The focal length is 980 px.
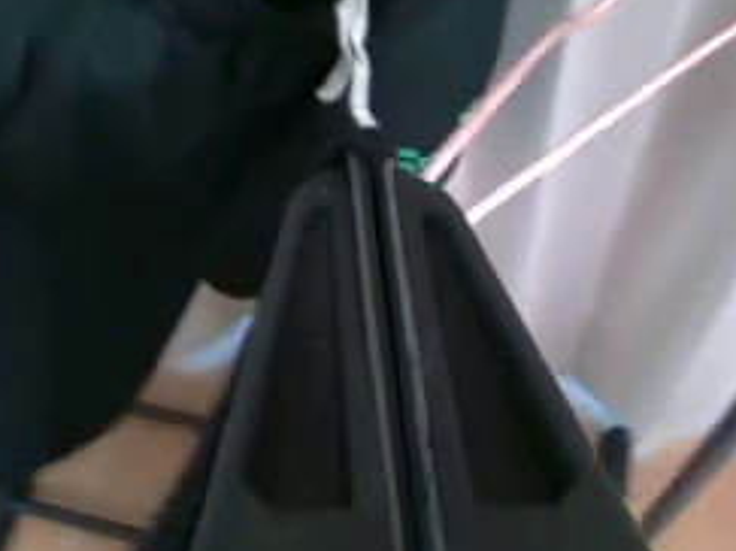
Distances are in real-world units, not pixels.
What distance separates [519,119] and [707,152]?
170 mm

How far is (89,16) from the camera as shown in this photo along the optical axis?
396 millimetres

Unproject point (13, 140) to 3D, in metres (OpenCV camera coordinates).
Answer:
(-0.147, -0.056, 0.403)

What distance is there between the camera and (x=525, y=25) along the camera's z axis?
70.1cm

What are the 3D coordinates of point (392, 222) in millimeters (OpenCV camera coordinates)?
(3, -6, 111)

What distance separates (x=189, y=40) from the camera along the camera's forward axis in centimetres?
42.1

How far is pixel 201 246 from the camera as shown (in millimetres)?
644

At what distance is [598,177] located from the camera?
870mm

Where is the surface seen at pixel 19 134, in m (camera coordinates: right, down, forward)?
(-0.145, -0.059, 0.403)

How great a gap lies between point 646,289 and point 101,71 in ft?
2.478

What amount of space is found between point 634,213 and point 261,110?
0.539 metres

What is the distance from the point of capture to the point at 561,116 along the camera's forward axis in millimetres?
749

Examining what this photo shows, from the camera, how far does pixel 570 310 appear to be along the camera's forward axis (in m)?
1.112

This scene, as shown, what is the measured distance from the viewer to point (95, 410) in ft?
2.088

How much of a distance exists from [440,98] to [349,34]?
19.4cm

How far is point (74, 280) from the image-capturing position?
1.851ft

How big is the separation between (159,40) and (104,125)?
1.74 inches
